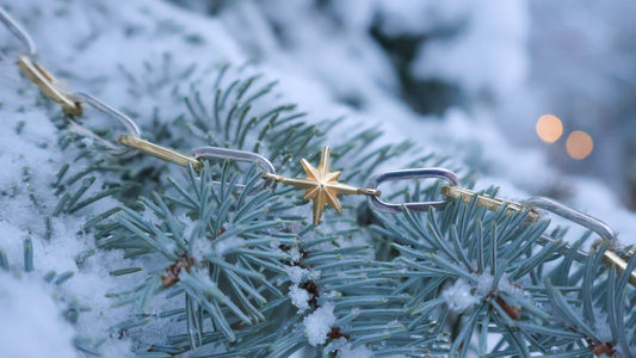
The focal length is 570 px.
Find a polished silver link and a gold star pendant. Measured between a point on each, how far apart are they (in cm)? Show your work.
Polished silver link: at (408, 176), depth ≈ 13.3 cm
Gold star pendant: at (322, 185), depth ≈ 13.1 cm
Difference in the image plane ≈ 2.0 cm
Depth difference = 13.3 - 13.1 = 0.2 cm
Distance = √(difference in the image plane² + depth difference²) = √(2.0² + 0.2²) = 2.0 cm
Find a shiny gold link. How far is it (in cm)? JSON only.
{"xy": [488, 201], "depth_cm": 12.7}
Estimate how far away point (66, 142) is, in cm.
13.4
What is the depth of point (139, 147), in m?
0.135
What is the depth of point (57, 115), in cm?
14.4
